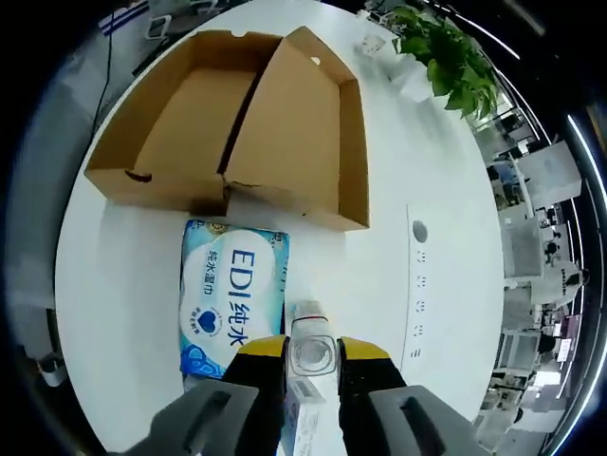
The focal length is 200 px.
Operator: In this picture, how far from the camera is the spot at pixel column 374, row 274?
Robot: 267mm
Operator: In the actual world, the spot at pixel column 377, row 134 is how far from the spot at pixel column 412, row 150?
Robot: 95mm
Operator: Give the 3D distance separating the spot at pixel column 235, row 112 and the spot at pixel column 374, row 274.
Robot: 305mm
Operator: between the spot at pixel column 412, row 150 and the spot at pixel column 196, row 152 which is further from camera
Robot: the spot at pixel column 412, row 150
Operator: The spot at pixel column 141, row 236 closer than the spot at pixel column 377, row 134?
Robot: yes
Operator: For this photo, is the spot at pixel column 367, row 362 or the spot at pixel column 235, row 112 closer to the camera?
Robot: the spot at pixel column 367, row 362
